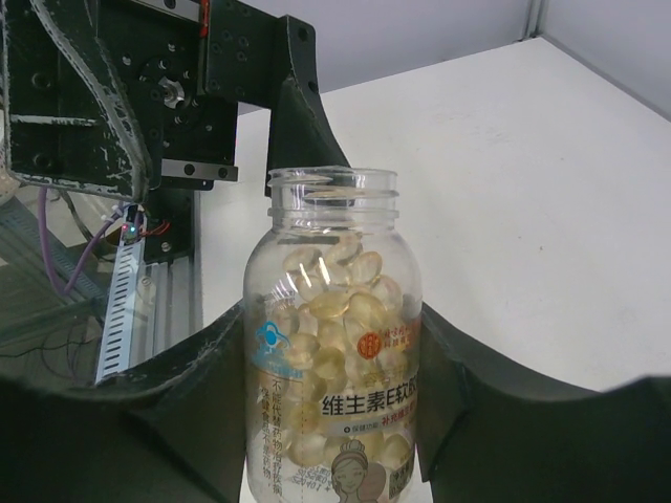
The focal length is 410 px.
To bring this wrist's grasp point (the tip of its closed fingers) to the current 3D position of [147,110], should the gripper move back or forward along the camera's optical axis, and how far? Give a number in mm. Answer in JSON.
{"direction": "forward", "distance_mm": 41}

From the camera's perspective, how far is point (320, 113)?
213mm

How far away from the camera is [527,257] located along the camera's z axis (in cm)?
47.7

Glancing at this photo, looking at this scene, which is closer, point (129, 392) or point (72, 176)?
point (129, 392)

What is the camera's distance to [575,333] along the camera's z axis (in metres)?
0.409

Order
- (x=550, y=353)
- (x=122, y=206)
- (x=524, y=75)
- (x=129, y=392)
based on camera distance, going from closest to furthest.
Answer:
(x=129, y=392) → (x=550, y=353) → (x=122, y=206) → (x=524, y=75)

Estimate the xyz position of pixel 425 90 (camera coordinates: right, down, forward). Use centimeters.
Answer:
(16.1, -30.1, 74.5)

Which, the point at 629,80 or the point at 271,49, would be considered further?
the point at 629,80

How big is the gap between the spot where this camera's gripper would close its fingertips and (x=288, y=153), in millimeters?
100

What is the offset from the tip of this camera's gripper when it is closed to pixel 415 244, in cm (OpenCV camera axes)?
(10.0, -3.0, 36.5)

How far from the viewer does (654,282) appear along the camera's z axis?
1.415 ft

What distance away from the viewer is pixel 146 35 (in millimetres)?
196

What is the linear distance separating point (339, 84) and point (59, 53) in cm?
77.6

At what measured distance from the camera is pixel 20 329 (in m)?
1.007

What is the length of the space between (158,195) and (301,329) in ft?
1.812

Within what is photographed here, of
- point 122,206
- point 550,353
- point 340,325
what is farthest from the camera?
point 122,206

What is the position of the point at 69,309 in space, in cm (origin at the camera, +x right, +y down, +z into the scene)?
(-66.6, 13.8, 100.7)

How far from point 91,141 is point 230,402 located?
103mm

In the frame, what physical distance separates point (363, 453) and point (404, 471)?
18 millimetres

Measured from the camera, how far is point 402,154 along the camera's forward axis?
63.5 cm

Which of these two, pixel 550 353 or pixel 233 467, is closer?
pixel 233 467

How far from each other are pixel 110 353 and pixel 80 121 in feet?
1.379

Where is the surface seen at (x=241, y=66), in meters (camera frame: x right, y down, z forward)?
(-0.051, -0.101, 0.218)

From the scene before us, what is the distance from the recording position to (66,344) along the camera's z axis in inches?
41.05

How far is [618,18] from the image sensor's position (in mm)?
668

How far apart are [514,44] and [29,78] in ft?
2.902

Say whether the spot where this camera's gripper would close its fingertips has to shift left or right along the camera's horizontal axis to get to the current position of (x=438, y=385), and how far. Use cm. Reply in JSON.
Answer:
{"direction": "right", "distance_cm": 2.6}
